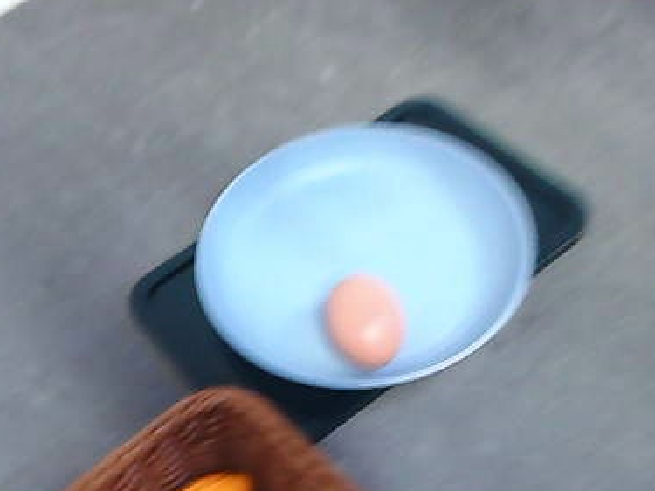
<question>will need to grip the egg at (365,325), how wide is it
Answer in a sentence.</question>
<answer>Width-wise, the egg at (365,325) comes in at 4.6 centimetres.</answer>
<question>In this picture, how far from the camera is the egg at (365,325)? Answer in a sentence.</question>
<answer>The camera sees the egg at (365,325) at a depth of 46.4 centimetres.</answer>
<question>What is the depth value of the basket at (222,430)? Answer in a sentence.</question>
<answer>In camera coordinates, the basket at (222,430) has a depth of 42.0 centimetres.</answer>
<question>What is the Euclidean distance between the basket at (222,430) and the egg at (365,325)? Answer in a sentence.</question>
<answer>The straight-line distance between the basket at (222,430) and the egg at (365,325) is 10.9 centimetres.</answer>
